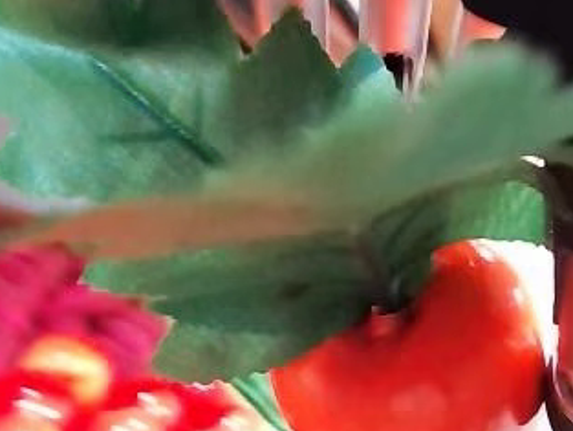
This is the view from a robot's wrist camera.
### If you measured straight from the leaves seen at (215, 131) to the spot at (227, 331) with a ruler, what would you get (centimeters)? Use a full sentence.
Measured point to point, the leaves seen at (215, 131) and the spot at (227, 331) are 3.5 centimetres apart.

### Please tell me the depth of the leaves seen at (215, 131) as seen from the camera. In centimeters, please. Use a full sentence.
From the lens, the leaves seen at (215, 131) are about 8.6 centimetres away.

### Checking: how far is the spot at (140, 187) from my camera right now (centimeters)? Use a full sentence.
The distance between the lens and the spot at (140, 187) is 8.8 centimetres.

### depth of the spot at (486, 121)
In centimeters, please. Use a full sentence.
From the look of it, the spot at (486, 121) is 5.9 centimetres from the camera.

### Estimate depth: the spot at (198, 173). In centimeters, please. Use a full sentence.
The distance between the lens and the spot at (198, 173) is 8.6 centimetres.

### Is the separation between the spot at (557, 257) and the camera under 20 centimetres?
yes

